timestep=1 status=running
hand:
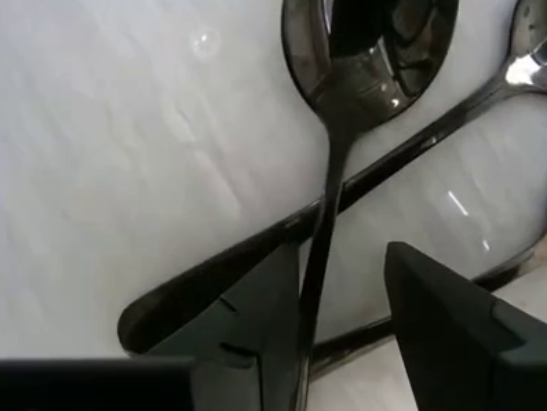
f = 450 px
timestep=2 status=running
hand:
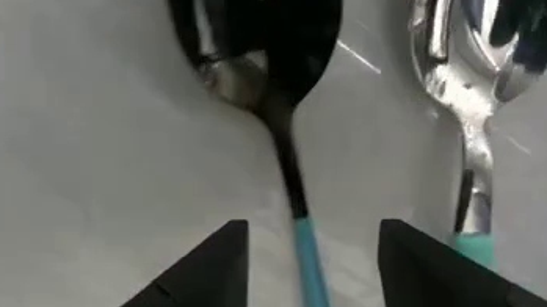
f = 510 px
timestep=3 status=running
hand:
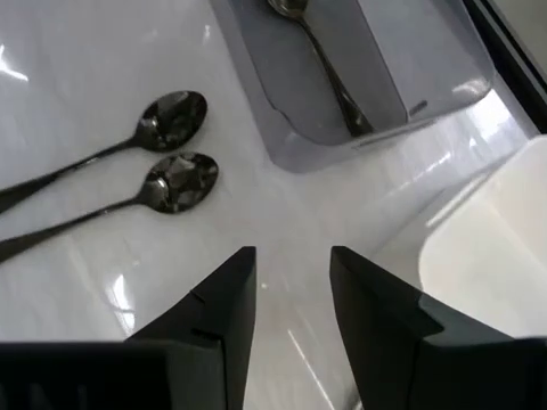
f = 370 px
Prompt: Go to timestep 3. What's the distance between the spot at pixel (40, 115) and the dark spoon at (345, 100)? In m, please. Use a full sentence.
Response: The estimated distance from the dark spoon at (345, 100) to the spot at pixel (40, 115) is 0.221 m.

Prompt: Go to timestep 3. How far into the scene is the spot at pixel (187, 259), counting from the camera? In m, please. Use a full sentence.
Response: Measured from the camera, the spot at pixel (187, 259) is 0.249 m away.

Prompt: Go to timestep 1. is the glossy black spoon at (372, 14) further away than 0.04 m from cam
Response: Yep.

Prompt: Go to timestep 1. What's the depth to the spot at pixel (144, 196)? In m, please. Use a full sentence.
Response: The camera sees the spot at pixel (144, 196) at a depth of 0.111 m.

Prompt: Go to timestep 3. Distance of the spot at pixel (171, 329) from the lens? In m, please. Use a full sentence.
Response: The camera is separated from the spot at pixel (171, 329) by 0.061 m.

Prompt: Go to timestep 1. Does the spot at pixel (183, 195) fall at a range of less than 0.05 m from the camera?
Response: Nope.

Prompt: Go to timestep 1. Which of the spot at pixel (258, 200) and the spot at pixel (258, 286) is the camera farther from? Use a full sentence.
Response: As for the spot at pixel (258, 200) and the spot at pixel (258, 286), the farther away is the spot at pixel (258, 200).

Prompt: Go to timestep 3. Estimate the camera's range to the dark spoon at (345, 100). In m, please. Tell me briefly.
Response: The dark spoon at (345, 100) sits 0.293 m from the camera.

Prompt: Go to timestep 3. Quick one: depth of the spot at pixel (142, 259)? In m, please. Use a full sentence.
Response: The estimated depth of the spot at pixel (142, 259) from the camera is 0.244 m.

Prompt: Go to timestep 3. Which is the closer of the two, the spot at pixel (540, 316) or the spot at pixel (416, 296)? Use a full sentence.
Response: In the comparison between the spot at pixel (540, 316) and the spot at pixel (416, 296), the closer to the camera is the spot at pixel (416, 296).

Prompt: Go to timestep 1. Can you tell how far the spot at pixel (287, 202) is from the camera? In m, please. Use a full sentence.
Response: Measured from the camera, the spot at pixel (287, 202) is 0.105 m away.

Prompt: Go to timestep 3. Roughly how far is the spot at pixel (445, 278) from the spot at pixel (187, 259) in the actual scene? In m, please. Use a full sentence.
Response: The spot at pixel (187, 259) lies at a distance from the spot at pixel (445, 278) of about 0.189 m.

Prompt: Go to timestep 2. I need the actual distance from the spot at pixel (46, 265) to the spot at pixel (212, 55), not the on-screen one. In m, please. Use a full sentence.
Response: The distance from the spot at pixel (46, 265) to the spot at pixel (212, 55) is 0.063 m.

